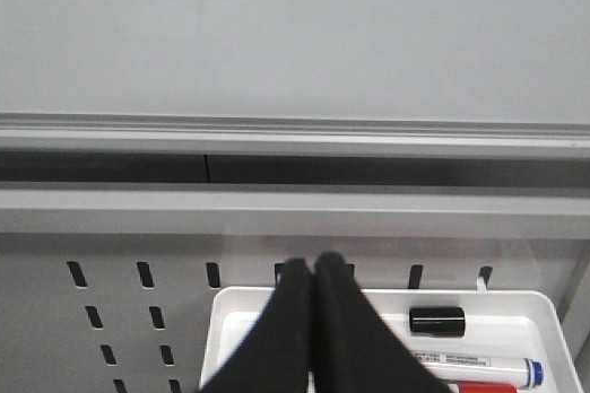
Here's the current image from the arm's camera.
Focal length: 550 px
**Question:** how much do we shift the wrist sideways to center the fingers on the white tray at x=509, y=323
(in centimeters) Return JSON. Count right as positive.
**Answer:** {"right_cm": 11.6}

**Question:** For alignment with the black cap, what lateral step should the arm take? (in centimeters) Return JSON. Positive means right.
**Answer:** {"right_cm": 6.9}

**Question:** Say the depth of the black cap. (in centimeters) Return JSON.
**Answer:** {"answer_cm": 33.2}

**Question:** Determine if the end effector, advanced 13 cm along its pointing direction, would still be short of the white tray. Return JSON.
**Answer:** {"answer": true}

